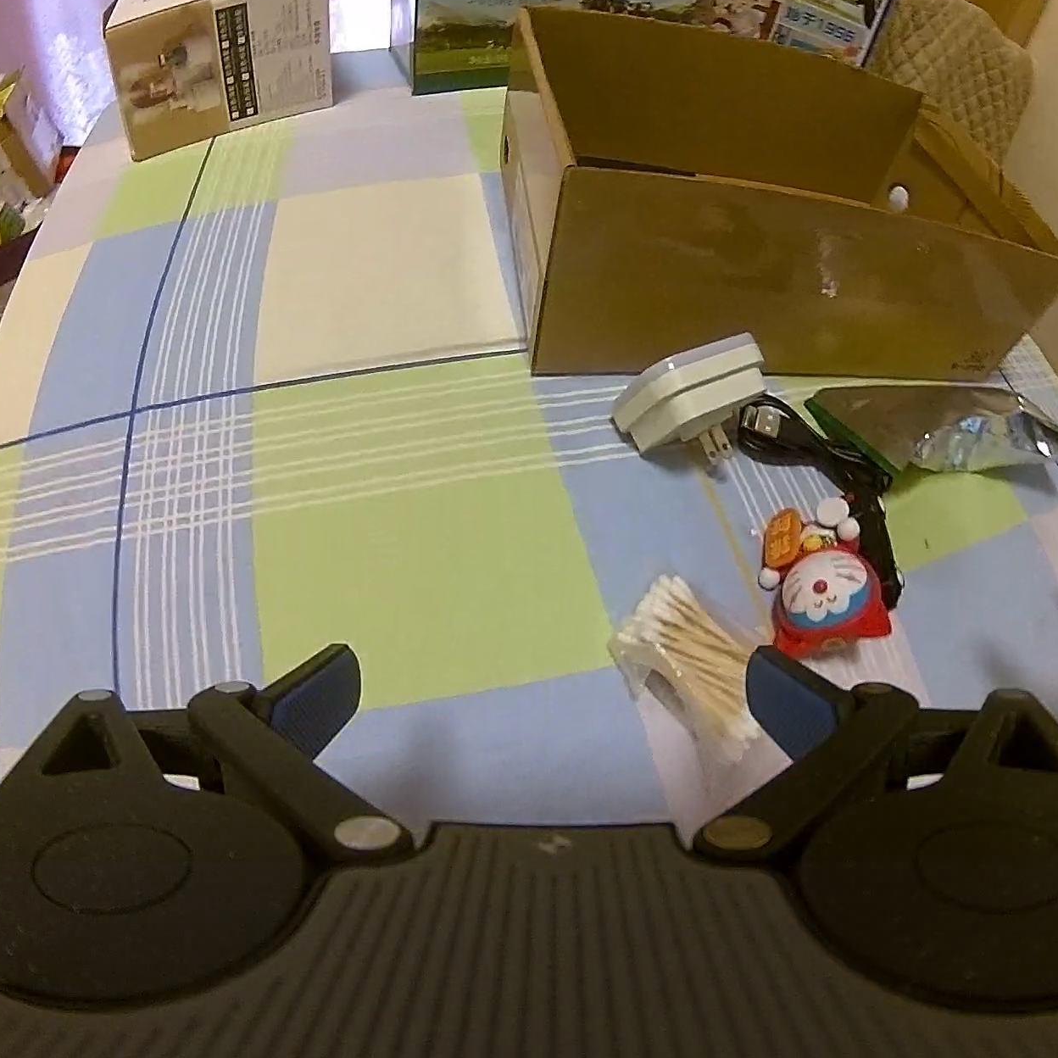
**Question:** What does the white charger block at 687,394 measure lengthwise?
**Answer:** 7.3 cm.

**Question:** How far off is the white charger block at 687,394 from whoever took this picture?
**Answer:** 26.4 cm.

**Question:** Please give distance of the white charger block at 687,394 from the cardboard box at 700,195.
**Answer:** 8.5 cm.

**Question:** Say the depth of the cardboard box at 700,195.
**Answer:** 23.0 cm.

